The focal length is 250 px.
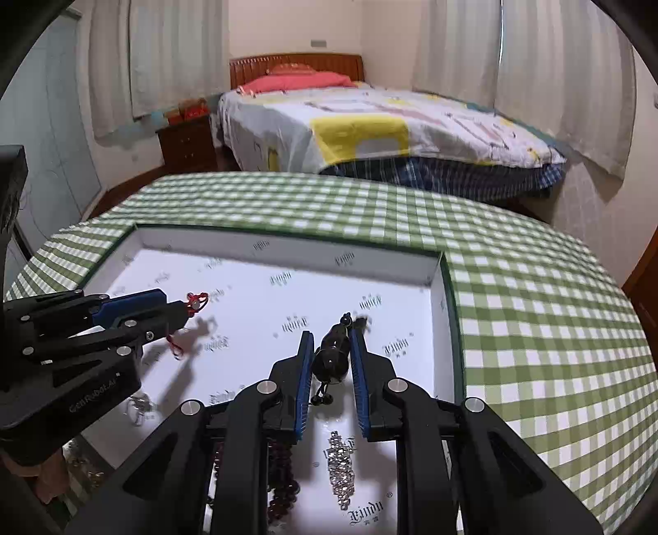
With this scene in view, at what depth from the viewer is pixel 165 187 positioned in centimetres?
42.6

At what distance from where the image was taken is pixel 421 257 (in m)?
0.187

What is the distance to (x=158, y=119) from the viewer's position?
59.05 inches

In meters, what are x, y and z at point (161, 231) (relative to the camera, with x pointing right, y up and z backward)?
(-0.186, 0.048, -0.226)

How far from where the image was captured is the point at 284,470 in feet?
0.325

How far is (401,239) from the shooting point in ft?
0.856

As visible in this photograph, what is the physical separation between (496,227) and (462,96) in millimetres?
1592

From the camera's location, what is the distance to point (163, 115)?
1443 mm

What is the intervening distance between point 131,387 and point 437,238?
297 millimetres

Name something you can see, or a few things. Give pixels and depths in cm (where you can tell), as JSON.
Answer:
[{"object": "silver chain", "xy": [341, 468]}, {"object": "dark gourd pendant", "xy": [332, 357], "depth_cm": 10.8}, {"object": "nightstand", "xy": [186, 143], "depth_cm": 158.4}, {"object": "green checked cloth", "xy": [534, 312], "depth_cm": 17.9}]

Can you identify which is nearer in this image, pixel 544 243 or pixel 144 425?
pixel 144 425

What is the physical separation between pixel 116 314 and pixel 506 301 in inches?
11.87

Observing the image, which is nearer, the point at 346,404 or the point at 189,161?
the point at 346,404

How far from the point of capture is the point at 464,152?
552 mm

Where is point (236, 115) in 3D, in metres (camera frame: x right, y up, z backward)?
(-0.483, 0.809, -1.023)

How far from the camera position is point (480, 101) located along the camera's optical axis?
1.114 meters

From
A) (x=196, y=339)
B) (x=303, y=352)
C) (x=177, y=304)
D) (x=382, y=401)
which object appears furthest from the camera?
(x=196, y=339)

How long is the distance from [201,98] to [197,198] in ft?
6.408
